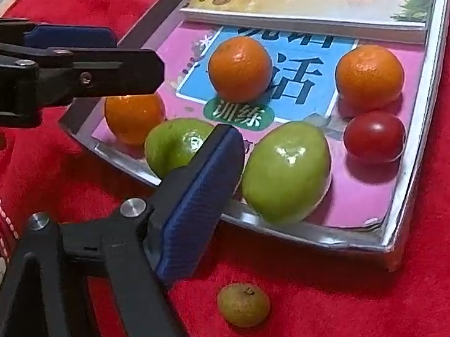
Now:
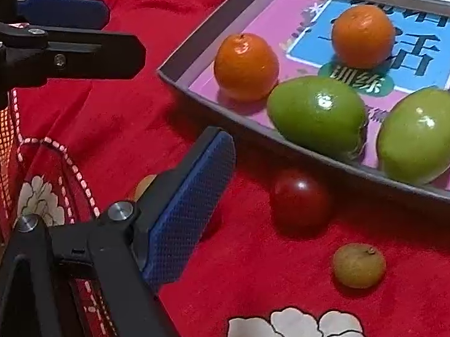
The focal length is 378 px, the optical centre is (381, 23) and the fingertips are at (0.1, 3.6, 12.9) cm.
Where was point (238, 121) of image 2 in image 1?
[123, 167]
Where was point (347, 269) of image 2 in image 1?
[227, 310]
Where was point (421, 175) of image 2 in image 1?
[288, 214]
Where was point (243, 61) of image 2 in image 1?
[125, 107]
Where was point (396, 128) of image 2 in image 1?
[257, 167]
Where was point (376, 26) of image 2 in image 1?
[248, 56]
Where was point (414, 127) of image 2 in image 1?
[274, 165]
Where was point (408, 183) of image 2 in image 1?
[272, 224]
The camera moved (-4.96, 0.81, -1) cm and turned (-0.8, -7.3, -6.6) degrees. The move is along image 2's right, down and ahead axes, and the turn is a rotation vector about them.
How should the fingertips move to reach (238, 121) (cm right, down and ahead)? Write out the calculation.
Same point in image 1: (123, 167)
Lens distortion: too large to triangulate
Depth ~ 18.0 cm
Right of the camera ~ -7.3 cm
Down from the camera ~ 5.0 cm
From the fingertips = (right, down, depth) - fingertips = (-7.3, 5.0, 18.0) - (0.1, 3.6, 12.9) = (-7.4, 1.4, 5.1) cm
Between the fingers? no
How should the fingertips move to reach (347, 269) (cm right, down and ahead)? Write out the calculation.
Same point in image 1: (227, 310)
Lens distortion: too large to triangulate
Depth ~ 14.2 cm
Right of the camera ~ -1.5 cm
Down from the camera ~ 11.0 cm
From the fingertips = (right, down, depth) - fingertips = (-1.5, 11.0, 14.2) - (0.1, 3.6, 12.9) = (-1.6, 7.4, 1.3) cm
Between the fingers? no
